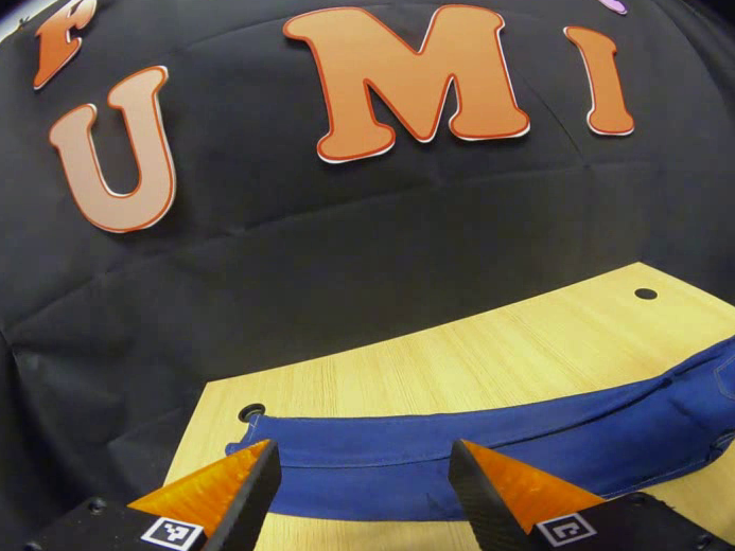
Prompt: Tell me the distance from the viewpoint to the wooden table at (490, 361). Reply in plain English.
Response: 550mm, roughly.

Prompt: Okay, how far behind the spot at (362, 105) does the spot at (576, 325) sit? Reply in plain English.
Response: About 113mm.

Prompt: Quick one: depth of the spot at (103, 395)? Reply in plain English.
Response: The depth is 549mm.

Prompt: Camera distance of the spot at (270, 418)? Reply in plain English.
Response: Its depth is about 520mm.

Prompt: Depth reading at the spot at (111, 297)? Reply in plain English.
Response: Roughly 526mm.

